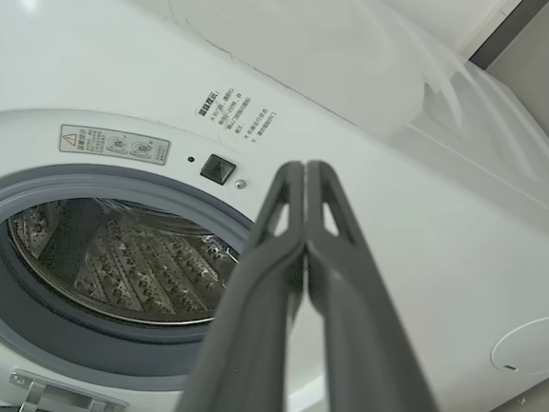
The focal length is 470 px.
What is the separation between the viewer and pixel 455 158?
400 millimetres

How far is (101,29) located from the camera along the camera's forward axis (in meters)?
0.29

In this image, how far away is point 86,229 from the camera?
81.8 cm

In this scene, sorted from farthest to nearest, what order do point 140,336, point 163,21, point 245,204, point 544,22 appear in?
point 544,22
point 140,336
point 245,204
point 163,21

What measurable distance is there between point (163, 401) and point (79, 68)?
0.47 metres

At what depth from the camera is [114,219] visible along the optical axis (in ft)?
2.79

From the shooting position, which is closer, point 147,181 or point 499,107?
point 147,181

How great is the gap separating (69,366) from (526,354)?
0.52 metres

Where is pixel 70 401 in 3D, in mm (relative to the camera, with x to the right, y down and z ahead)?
(-252, 240, 625)

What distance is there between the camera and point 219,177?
386mm

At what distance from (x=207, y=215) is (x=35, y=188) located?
0.469ft

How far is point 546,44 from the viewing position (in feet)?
2.59

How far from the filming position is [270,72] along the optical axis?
0.31 m

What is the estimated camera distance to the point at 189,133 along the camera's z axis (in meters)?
0.36

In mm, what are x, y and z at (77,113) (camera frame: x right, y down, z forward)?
(-145, -69, 349)

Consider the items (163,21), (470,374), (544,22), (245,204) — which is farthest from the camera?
(544,22)

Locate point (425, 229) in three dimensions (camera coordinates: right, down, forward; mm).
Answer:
(126, 19, 391)

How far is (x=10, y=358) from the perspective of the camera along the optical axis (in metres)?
0.58

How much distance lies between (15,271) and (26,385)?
14.9cm

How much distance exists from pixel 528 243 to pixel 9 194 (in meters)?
0.44

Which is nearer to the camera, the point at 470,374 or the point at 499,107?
the point at 470,374

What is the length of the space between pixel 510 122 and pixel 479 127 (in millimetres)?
171

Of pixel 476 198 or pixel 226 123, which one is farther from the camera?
pixel 476 198
